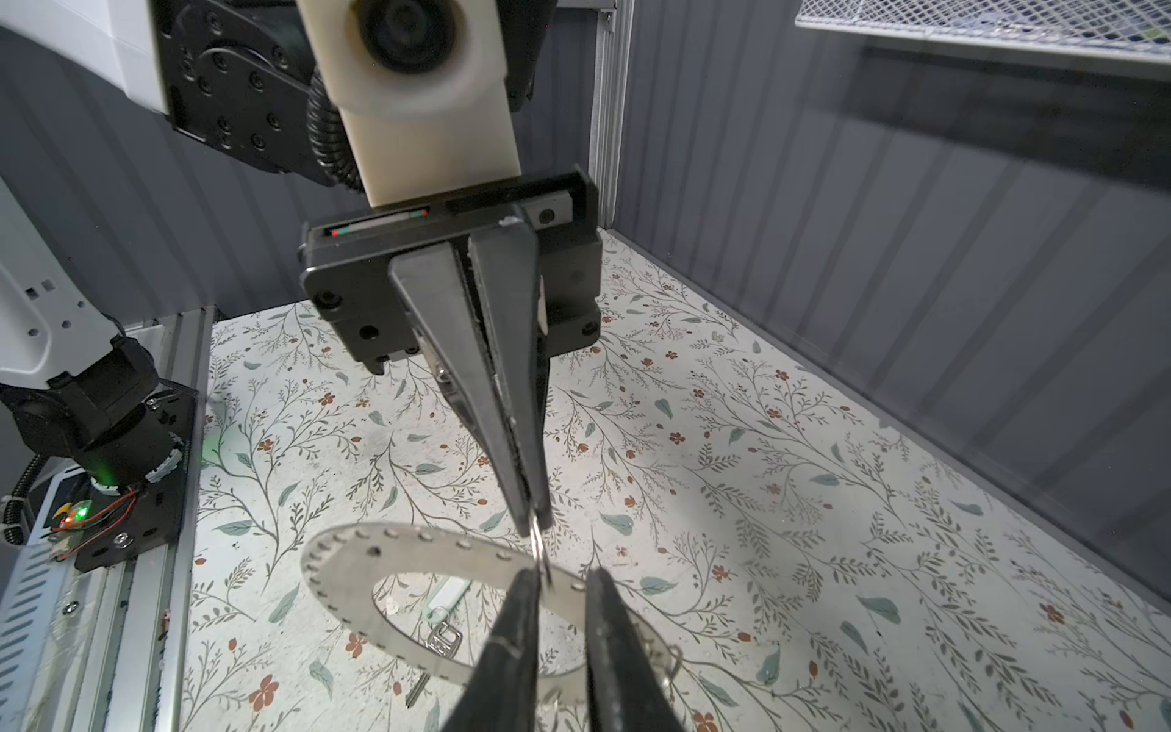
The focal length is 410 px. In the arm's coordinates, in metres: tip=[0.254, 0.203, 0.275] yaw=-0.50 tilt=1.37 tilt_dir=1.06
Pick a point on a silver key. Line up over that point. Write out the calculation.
Silver key: pixel (445, 638)
Spot straight below the gripper: below the image
Gap right in the image ~ -0.078 m
Gap up in the image ~ 0.082 m
Image right, in the arm's axes = (cos(yaw), sin(yaw)) = (cos(-0.50), sin(-0.50)) = (0.878, -0.479)
Image up, in the arm's axes = (-sin(yaw), cos(yaw)) = (0.479, 0.878)
Move = gap right * image right + gap up * image up = -0.078 * (0.878, -0.479) + 0.082 * (0.479, 0.878) = (-0.029, 0.109) m
Target = tip + move = (0.254, 0.203) + (-0.029, 0.109) = (0.225, 0.312) m
Length of the move = sqrt((-0.029)**2 + 0.109**2) = 0.113 m
Lined up before the move (within 0.02 m)? 0.113 >= 0.02, so no
